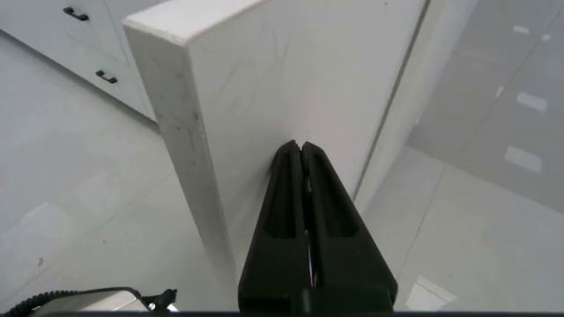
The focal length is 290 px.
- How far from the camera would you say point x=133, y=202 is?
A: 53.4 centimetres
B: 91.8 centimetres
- B
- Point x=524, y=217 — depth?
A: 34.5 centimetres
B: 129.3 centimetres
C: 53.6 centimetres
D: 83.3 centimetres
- D
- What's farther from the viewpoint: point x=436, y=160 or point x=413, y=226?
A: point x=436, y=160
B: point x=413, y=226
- A
